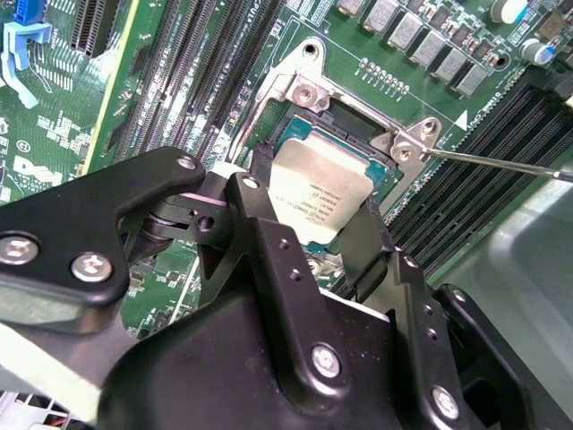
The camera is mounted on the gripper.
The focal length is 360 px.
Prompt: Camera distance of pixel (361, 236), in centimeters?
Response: 14.4 cm

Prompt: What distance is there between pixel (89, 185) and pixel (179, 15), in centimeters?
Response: 7.0 cm

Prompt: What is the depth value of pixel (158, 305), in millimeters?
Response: 196 mm

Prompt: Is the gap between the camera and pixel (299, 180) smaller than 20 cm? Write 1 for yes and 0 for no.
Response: 1

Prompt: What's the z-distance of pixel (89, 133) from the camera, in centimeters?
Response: 14.0 cm

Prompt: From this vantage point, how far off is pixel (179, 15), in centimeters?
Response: 11.6 cm

